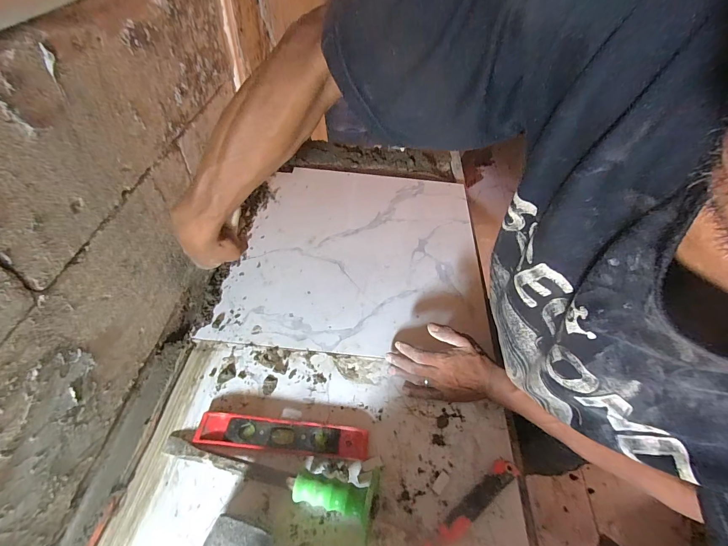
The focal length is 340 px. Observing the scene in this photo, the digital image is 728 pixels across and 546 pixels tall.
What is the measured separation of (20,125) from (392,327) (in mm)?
502

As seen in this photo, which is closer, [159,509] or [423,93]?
[423,93]

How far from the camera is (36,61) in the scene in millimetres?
302

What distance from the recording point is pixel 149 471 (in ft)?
1.397

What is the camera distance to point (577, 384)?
0.272 meters

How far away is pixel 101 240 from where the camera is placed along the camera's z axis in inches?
15.43

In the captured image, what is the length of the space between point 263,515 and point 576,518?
1082 mm

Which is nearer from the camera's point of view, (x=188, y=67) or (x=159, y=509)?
(x=159, y=509)

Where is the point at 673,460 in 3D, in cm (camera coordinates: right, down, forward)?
(21.7, 13.2, 23.6)

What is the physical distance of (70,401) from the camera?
0.370 metres

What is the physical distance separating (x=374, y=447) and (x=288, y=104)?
423 mm

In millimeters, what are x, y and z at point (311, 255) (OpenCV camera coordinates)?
(-105, -35, 672)

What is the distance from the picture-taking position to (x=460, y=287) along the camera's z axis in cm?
64.1

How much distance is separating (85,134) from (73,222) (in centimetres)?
9.4

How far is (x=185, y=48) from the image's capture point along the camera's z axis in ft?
1.672

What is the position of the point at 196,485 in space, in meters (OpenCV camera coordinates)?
(-0.208, 0.266, 0.419)

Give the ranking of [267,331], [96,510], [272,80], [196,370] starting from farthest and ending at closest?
1. [267,331]
2. [196,370]
3. [96,510]
4. [272,80]

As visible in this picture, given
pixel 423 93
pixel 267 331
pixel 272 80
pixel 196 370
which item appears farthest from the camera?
pixel 267 331

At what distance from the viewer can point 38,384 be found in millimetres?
331

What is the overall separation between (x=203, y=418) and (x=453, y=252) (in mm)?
524

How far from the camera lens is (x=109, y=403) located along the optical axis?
0.429m

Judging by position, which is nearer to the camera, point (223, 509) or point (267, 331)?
point (223, 509)

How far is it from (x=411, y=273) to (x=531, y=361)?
0.331 meters
